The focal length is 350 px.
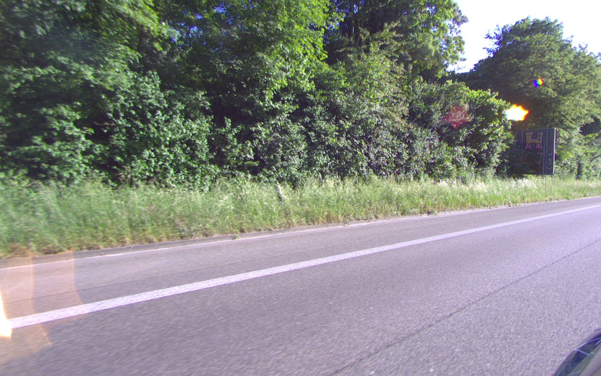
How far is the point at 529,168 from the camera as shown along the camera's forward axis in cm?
3009

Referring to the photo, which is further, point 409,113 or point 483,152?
point 483,152

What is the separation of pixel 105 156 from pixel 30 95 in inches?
89.4

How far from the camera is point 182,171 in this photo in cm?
1122

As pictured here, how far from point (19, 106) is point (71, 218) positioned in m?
4.70

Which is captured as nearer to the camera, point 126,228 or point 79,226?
point 79,226

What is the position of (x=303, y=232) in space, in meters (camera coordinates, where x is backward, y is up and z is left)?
(-9.30, -1.12, -0.08)

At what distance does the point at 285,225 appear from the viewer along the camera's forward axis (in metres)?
9.75

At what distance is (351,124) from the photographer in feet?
53.4

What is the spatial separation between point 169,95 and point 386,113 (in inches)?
451

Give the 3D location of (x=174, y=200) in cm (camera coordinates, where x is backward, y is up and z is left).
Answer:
(-987, -33, 353)

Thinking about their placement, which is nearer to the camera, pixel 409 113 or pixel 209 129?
pixel 209 129

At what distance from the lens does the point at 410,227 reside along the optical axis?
10365 millimetres

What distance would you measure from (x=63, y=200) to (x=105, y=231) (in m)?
1.97

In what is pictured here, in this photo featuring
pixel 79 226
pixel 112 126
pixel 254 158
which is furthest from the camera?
pixel 254 158

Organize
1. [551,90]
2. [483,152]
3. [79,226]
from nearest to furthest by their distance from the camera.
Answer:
1. [79,226]
2. [483,152]
3. [551,90]

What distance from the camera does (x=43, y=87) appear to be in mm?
8920

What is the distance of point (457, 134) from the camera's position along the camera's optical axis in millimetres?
22723

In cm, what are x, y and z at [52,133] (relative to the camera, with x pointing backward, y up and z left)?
(-946, 142, 668)

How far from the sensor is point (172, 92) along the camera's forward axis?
435 inches

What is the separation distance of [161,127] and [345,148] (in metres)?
8.57

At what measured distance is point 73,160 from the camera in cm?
952

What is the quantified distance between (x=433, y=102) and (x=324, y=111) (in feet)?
32.2
